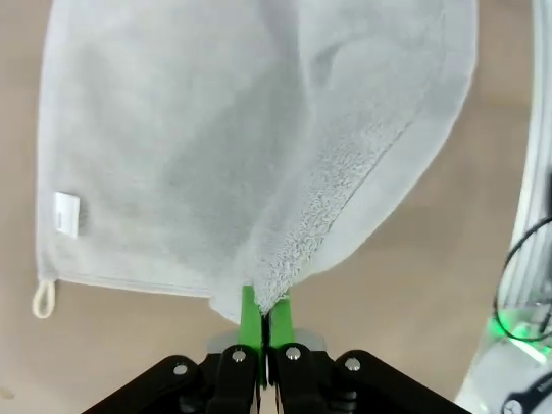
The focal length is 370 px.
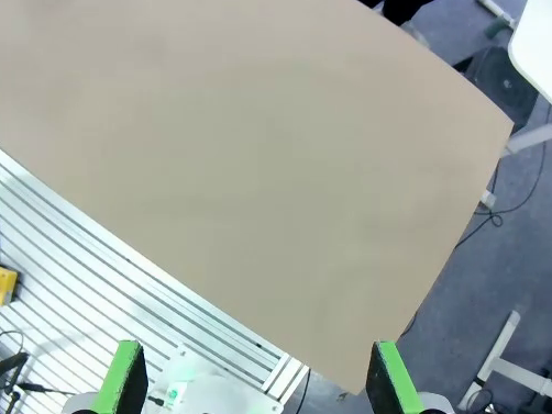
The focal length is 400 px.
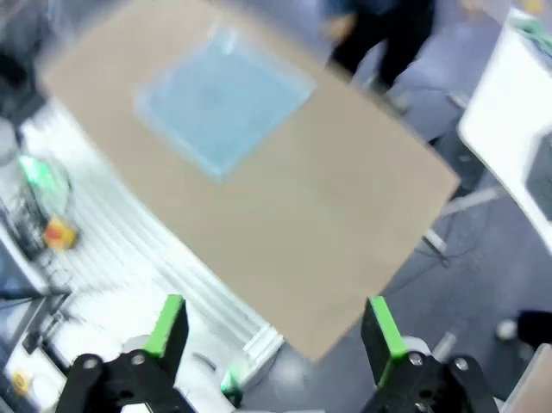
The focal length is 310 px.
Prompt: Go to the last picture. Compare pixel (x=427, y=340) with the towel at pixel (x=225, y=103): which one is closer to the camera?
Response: the towel at pixel (x=225, y=103)

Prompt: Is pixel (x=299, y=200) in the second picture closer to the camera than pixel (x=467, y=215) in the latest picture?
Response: yes

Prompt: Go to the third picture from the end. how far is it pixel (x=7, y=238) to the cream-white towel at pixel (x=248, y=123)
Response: 22.0 cm

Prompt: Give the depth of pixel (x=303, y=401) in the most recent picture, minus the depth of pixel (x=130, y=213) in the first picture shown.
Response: 119.8 cm

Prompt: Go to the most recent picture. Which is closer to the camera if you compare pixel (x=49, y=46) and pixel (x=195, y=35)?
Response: pixel (x=195, y=35)

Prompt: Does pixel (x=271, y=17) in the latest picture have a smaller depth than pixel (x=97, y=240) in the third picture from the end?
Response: no

